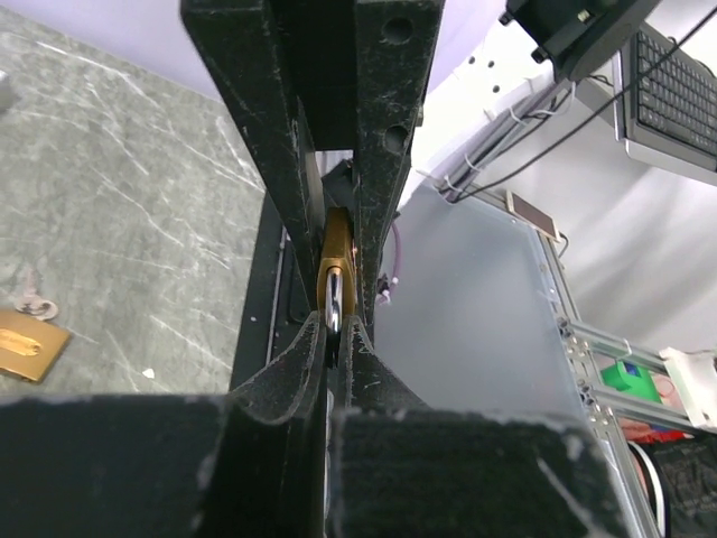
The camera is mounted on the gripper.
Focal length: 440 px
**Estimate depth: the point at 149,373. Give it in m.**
I'd estimate 0.390m.

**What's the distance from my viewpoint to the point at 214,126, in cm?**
60.8cm.

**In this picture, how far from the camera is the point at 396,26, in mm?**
104mm, roughly.

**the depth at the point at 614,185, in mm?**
963mm, roughly.

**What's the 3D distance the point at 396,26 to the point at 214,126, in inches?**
About 22.2in apart.

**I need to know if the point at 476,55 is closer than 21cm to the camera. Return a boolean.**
false

